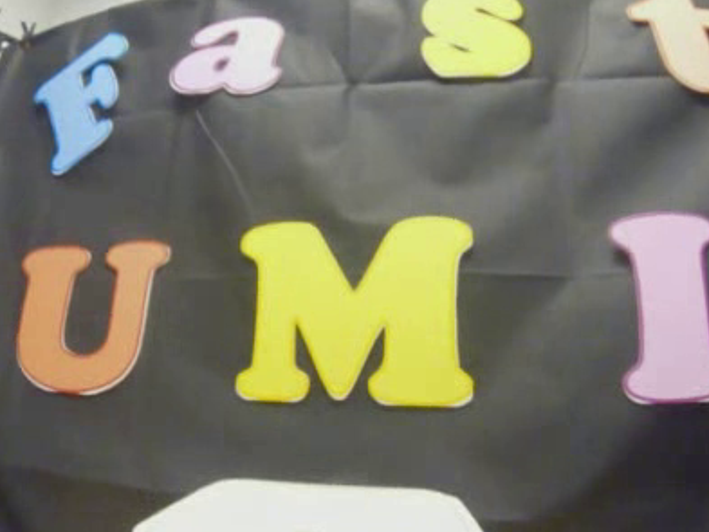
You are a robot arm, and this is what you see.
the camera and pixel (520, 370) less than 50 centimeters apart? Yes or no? No
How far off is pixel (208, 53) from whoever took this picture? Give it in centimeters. The camera is 108.5 centimeters from pixel (208, 53).
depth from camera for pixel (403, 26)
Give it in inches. The depth is 39.9 inches.
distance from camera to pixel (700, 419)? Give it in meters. It's roughly 0.666 meters from the lens.
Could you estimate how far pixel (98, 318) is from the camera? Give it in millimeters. Around 915 millimeters.
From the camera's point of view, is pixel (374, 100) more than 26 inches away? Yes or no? Yes
